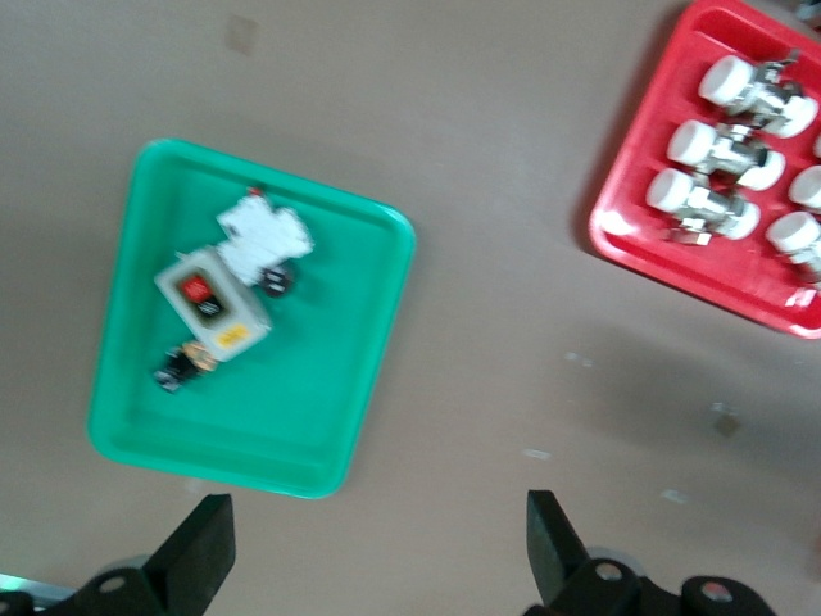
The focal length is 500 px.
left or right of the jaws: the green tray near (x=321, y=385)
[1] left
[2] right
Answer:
[1]
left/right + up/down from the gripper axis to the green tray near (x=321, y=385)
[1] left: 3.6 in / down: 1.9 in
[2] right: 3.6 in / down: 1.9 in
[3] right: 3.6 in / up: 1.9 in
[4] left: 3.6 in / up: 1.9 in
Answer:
[1]
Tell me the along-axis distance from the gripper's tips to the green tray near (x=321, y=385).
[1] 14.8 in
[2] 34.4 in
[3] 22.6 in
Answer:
[1]
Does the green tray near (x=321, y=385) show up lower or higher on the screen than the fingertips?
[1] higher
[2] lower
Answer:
[1]
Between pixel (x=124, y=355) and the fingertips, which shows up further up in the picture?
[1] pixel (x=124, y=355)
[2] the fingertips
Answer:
[1]
